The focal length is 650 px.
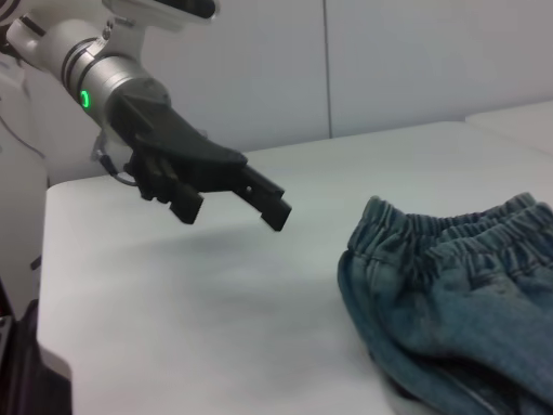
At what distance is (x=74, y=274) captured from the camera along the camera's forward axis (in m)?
0.606

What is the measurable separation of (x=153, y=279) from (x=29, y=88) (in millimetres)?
378

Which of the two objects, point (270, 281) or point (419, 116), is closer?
point (270, 281)

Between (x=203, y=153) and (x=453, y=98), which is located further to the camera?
(x=453, y=98)

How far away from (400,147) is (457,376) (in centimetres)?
50.2

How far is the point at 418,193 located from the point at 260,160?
0.244m

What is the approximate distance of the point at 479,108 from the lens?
99.9 cm

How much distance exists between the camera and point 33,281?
169.2cm

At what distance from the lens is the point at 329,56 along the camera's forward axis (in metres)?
0.910

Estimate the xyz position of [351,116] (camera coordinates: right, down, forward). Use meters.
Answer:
(0.109, -0.133, 0.954)

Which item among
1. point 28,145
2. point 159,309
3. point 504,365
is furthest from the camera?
point 28,145

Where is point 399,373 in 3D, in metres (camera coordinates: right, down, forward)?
(0.080, 0.107, 0.427)

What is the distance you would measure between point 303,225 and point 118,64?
253mm

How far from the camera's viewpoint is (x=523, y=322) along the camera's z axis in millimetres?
424

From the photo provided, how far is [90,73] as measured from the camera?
505 mm

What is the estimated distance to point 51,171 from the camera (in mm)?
874

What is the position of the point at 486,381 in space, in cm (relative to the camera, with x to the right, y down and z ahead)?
(13.0, 10.8, 41.0)

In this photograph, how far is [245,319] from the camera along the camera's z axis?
1.668 feet

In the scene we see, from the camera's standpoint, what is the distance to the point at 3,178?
5.201 feet

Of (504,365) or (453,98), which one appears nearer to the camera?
(504,365)

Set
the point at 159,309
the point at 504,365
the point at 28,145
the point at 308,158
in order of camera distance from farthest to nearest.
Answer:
the point at 28,145 → the point at 308,158 → the point at 159,309 → the point at 504,365

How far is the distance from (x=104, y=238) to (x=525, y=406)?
44.3cm

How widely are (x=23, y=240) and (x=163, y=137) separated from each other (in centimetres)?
132.7
